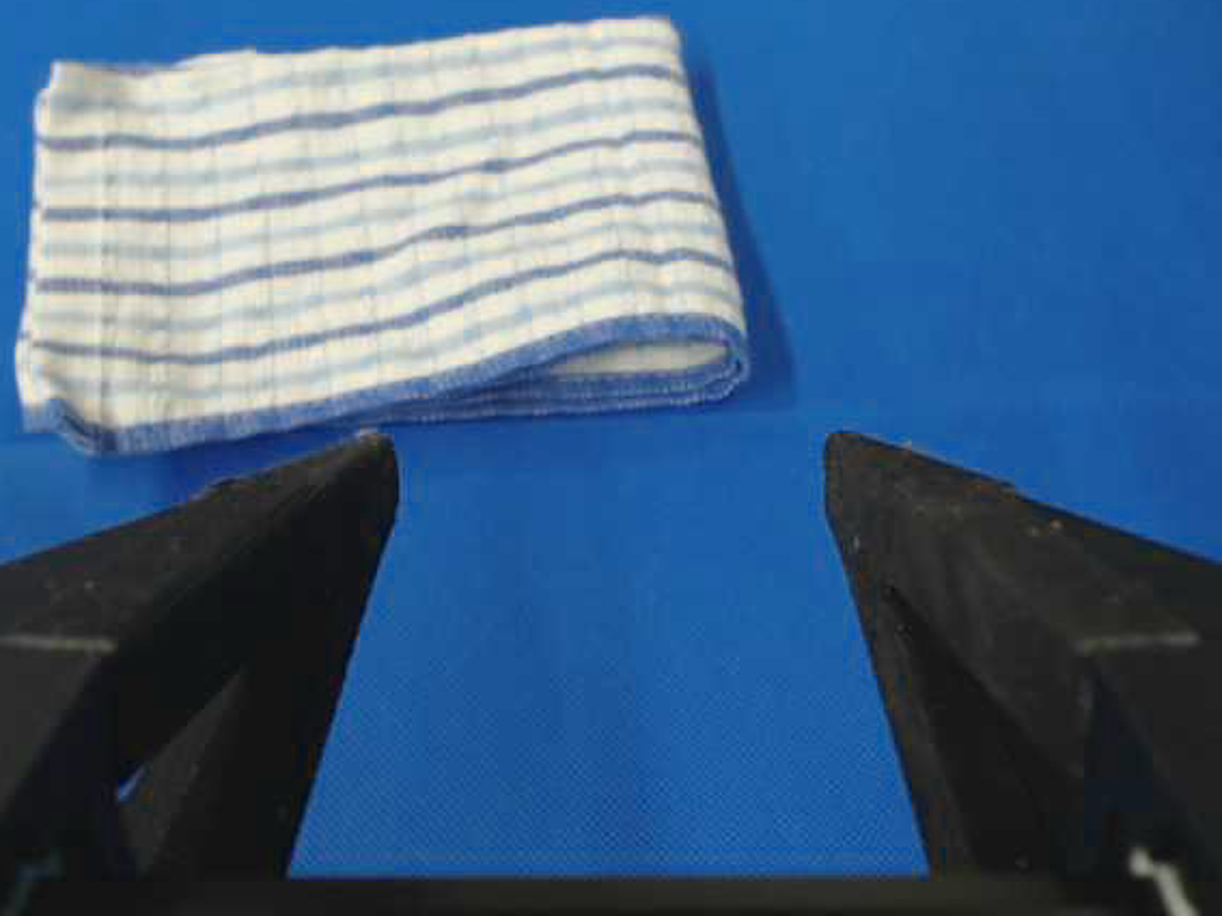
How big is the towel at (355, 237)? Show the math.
True span ≈ 18.3 cm
Endpoints: (26, 264), (722, 208)
Span in the image = √((722 − 26)² + (264 − 208)²) = 698 px
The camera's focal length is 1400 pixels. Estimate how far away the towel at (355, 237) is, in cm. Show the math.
Depth = focal length × true span / span in the image = 1400 × 18.3 / 698 = 36.7 cm
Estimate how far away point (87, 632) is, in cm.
8.7
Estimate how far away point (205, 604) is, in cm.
10.1
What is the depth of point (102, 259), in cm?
36.8
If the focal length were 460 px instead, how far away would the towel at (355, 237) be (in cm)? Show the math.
Depth = focal length × true span / span in the image = 460 × 18.3 / 698 = 12.1 cm
